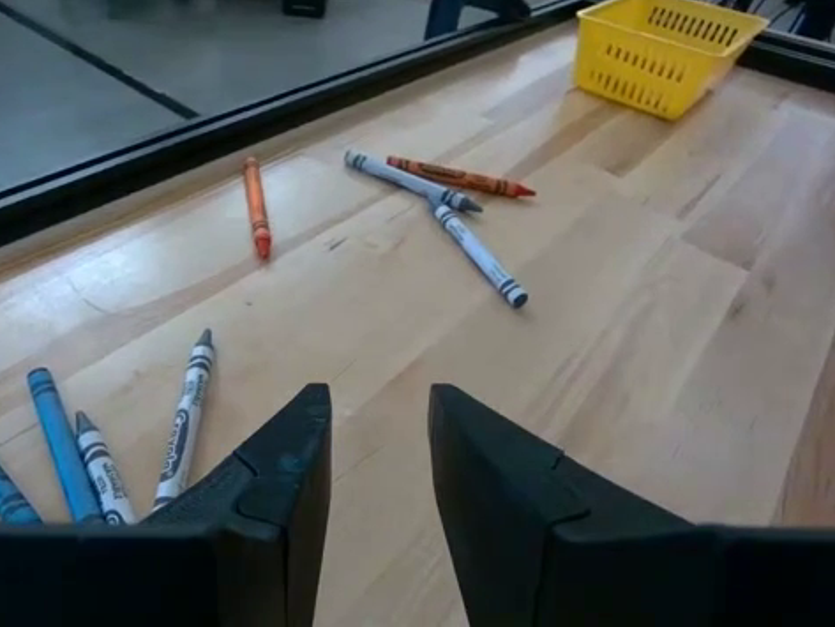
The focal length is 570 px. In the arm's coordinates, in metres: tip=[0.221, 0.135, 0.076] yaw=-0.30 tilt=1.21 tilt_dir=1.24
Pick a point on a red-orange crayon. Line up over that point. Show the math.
Red-orange crayon: at (465, 179)
Going straight down, the gripper lands at: (347, 609)
Error right in the picture ≈ 0.075 m
Error up in the picture ≈ 0.246 m
Picture right, in the arm's axes = (cos(yaw), sin(yaw)) = (cos(-0.30), sin(-0.30)) = (0.955, -0.296)
Picture up, in the arm's axes = (-sin(yaw), cos(yaw)) = (0.296, 0.955)
Move = error right × picture right + error up × picture up = 0.075 × (0.955, -0.296) + 0.246 × (0.296, 0.955) = (0.144, 0.213) m
Goal = tip + move = (0.221, 0.135) + (0.144, 0.213) = (0.365, 0.348) m
Distance to move = √(0.144² + 0.213²) = 0.257 m
Lined up before the move (within 0.02 m)? 0.257 ≥ 0.02, so no
